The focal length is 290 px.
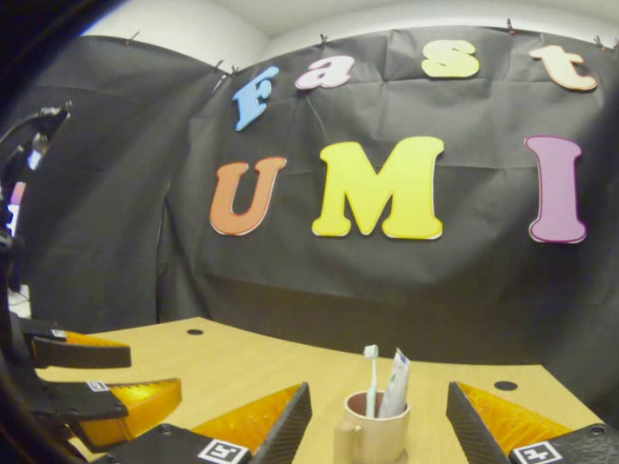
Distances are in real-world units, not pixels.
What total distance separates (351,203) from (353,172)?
4.14 inches

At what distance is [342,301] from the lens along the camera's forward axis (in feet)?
2.32

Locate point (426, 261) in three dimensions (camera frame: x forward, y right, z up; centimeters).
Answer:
(61.1, 27.3, -7.8)

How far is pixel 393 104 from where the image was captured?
0.75 metres

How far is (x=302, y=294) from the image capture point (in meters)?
0.77

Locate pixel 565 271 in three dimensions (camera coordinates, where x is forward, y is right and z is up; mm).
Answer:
(422, 563, -85)

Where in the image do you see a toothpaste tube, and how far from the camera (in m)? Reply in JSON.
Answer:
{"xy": [396, 377], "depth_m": 0.245}

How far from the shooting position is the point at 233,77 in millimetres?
1265

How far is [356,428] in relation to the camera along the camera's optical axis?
8.63 inches

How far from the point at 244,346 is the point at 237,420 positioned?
70.4 centimetres

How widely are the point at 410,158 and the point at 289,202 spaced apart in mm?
386

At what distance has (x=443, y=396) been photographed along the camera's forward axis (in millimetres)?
392

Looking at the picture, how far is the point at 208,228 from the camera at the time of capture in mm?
1047

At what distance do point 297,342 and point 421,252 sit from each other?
470 mm

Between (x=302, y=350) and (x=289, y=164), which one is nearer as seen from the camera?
(x=302, y=350)

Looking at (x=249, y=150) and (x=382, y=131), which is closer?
(x=382, y=131)

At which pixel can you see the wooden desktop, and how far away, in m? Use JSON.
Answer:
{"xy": [259, 368], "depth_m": 0.568}

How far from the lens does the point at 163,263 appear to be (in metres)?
1.15
